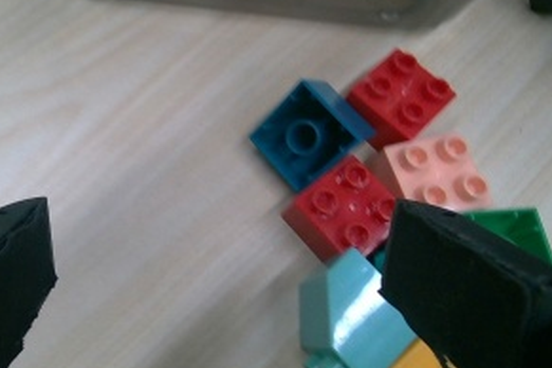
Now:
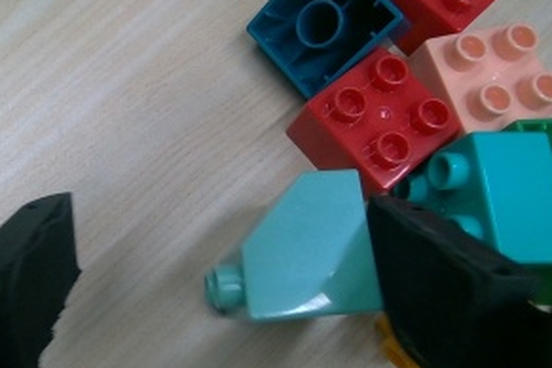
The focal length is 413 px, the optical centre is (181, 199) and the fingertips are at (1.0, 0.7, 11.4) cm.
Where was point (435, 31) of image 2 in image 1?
[392, 139]
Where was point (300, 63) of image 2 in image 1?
[291, 160]
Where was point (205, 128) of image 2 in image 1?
[219, 212]
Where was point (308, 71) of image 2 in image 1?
[296, 167]
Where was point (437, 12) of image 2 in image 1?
[393, 125]
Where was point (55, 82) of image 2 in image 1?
[105, 179]
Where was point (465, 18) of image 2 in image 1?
[413, 130]
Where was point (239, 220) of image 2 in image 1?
[247, 287]
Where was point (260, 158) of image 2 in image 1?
[261, 236]
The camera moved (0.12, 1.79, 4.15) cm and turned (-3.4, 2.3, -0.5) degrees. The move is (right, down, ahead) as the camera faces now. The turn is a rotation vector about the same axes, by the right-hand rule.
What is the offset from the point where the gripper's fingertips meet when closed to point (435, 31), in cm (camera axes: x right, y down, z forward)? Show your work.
In image 1: (392, 139)
Lens distortion: small
Corrected for the turn = (392, 139) rotated by (3.4, -2.3, 0.5) degrees = (374, 117)
Shift in y = 117 - 31 = 86 px
Pixels from centre = 117 - 199 = -82 px
Depth = (focal length · move down - pixels from centre · move ahead) / shift = (413 · 1.79 - (-82) · 4.15) / 86 = (739.27 - (-340.3)) / 86 = 1079.57 / 86 = 12.6 cm
Right of the camera = (x - centre x) · depth / focal length = (435 - 181) · 12.6 / 413 = 7.7 cm
Down from the camera = (y - centre y) · depth / focal length = (31 - 199) · 12.6 / 413 = -5.1 cm
From the fingertips = (right, down, depth) - fingertips = (7.7, -5.1, 12.6) - (1.0, 0.7, 11.4) = (6.7, -5.8, 1.2) cm
Between the fingers? no
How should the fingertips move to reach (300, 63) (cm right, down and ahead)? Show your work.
In image 1: (291, 160)
Lens distortion: small
Corrected for the turn = (291, 160) rotated by (3.4, -2.3, 0.5) degrees = (275, 137)
Shift in y = 137 - 63 = 74 px
Pixels from centre = 137 - 199 = -62 px
Depth = (focal length · move down - pixels from centre · move ahead) / shift = (413 · 1.79 - (-62) · 4.15) / 74 = (739.27 - (-257.3)) / 74 = 996.57 / 74 = 13.5 cm
Right of the camera = (x - centre x) · depth / focal length = (300 - 181) · 13.5 / 413 = 3.9 cm
Down from the camera = (y - centre y) · depth / focal length = (63 - 199) · 13.5 / 413 = -4.4 cm
From the fingertips = (right, down, depth) - fingertips = (3.9, -4.4, 13.5) - (1.0, 0.7, 11.4) = (2.9, -5.1, 2.1) cm
Between the fingers? no
